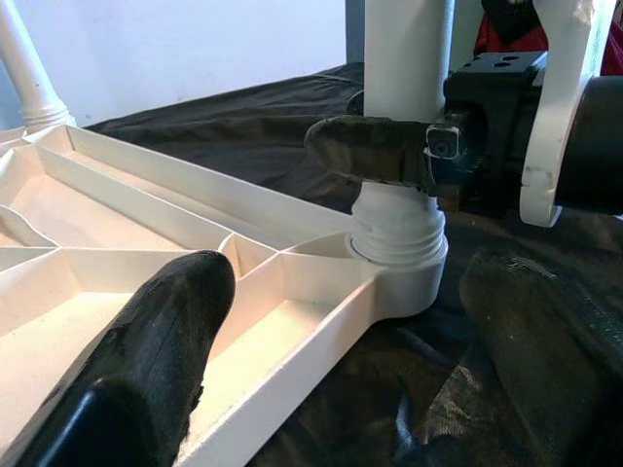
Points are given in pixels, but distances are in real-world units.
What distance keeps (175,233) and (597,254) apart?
25.7 centimetres

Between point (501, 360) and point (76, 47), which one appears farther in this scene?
point (76, 47)

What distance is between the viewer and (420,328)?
194mm

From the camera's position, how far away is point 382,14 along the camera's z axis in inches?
5.79

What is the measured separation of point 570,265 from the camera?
8.95 inches

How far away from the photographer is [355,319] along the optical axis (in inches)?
7.21

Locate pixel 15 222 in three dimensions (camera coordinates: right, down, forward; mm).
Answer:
(-198, -6, 261)

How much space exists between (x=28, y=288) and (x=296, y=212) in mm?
151

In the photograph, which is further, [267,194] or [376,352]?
[267,194]

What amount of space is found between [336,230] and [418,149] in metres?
0.090

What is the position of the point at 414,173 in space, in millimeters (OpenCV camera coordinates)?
(38, -22, 151)

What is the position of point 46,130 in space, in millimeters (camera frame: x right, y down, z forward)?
(-283, -106, 417)

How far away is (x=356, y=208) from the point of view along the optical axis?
199mm

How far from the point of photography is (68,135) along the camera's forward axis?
1.331 ft

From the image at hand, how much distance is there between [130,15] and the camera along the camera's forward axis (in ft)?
1.839

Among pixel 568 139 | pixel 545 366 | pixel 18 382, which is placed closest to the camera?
pixel 545 366

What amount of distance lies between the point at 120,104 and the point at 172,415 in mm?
624

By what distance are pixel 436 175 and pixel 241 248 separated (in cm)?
11.9

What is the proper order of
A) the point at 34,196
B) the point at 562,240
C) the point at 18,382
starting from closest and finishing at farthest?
the point at 18,382 → the point at 562,240 → the point at 34,196

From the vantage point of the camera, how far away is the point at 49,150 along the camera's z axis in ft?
1.161

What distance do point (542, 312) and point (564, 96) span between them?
0.080m

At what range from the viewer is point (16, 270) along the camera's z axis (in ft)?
0.679

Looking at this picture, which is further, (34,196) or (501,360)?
(34,196)
